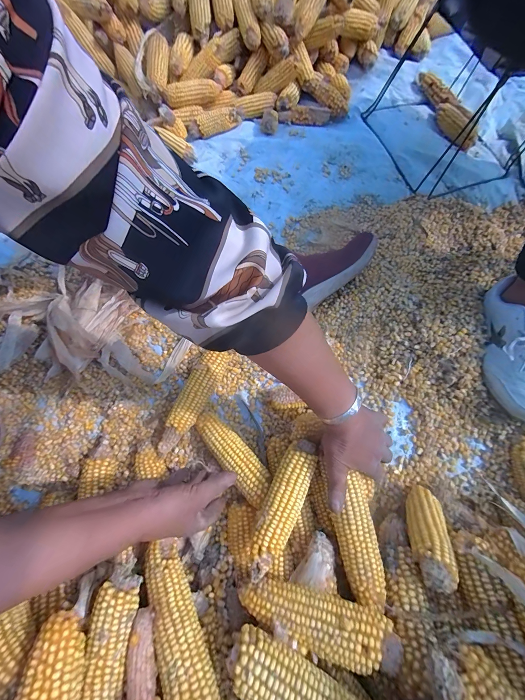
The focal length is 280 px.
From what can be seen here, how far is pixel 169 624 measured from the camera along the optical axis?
0.291m

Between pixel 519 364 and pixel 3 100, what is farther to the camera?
pixel 519 364

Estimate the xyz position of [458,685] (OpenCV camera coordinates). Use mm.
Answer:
(162, 277, 228)

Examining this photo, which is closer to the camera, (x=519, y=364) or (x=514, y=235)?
(x=519, y=364)

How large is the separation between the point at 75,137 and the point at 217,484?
1.074ft

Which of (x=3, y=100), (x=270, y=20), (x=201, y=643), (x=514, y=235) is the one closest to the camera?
(x=3, y=100)

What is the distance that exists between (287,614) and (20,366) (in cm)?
58.2

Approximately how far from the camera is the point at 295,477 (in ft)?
1.174

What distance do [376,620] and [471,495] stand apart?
0.257 metres

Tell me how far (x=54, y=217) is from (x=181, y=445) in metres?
0.392

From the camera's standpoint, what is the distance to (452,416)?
471 millimetres

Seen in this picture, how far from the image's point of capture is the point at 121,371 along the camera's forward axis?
0.489 meters

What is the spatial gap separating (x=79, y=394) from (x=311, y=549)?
0.449 meters

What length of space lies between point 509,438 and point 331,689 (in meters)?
0.425

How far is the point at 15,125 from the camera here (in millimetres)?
116

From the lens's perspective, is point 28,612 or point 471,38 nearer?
point 28,612

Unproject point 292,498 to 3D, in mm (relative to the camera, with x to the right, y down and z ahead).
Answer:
(37, 187, 346)

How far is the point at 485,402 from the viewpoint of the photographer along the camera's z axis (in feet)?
1.514

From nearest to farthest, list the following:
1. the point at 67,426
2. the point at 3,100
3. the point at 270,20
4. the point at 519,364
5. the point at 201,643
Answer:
the point at 3,100 < the point at 201,643 < the point at 519,364 < the point at 67,426 < the point at 270,20

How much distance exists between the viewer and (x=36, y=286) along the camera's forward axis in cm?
57.0

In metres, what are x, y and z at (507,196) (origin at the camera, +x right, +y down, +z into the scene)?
(0.645, -0.404, 0.724)

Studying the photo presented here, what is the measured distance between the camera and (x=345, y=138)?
0.712 metres

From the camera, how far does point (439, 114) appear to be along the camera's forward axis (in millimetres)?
763
